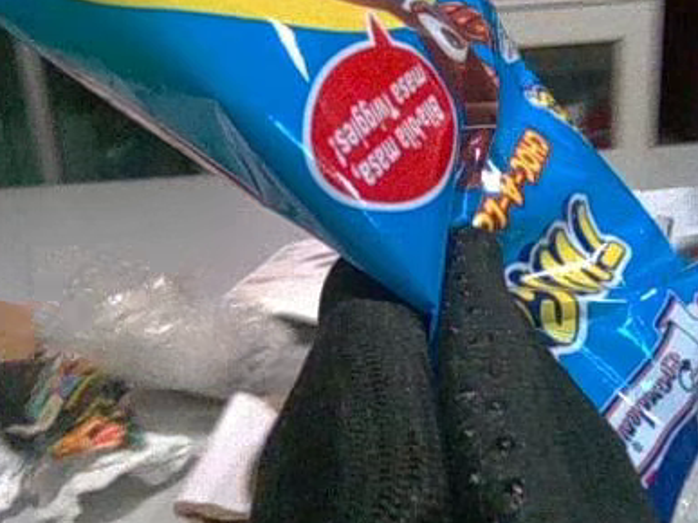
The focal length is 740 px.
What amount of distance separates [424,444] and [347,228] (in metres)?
0.026

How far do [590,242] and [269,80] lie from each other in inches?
2.67

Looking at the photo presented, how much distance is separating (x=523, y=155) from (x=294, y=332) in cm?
28.6

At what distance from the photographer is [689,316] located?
11.9 cm

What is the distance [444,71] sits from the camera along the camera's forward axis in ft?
0.326

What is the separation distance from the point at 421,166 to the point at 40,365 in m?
0.278

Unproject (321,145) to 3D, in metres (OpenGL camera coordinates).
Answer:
(-0.003, 0.013, -0.078)

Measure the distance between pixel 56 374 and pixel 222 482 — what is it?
8.6 centimetres

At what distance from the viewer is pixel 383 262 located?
8.2cm

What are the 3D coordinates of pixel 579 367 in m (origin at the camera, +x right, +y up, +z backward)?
(0.033, -0.015, -0.107)

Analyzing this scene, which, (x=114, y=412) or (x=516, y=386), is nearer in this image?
(x=516, y=386)

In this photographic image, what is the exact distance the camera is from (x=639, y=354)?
0.370 feet

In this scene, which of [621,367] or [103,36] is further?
[621,367]

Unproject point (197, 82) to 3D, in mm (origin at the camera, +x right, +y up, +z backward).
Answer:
(-15, 18, -73)

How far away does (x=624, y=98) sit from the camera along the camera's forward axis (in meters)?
1.272

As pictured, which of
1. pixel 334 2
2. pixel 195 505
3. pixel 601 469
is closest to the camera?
pixel 601 469

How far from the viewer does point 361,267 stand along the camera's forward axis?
8.4 cm

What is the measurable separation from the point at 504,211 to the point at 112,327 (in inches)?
8.93

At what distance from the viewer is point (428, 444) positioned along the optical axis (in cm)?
6.4

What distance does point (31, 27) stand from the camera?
0.071 meters

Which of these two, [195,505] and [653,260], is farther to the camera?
[195,505]

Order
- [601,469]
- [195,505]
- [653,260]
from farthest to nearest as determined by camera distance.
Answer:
[195,505] → [653,260] → [601,469]

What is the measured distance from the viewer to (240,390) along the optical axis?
315 mm
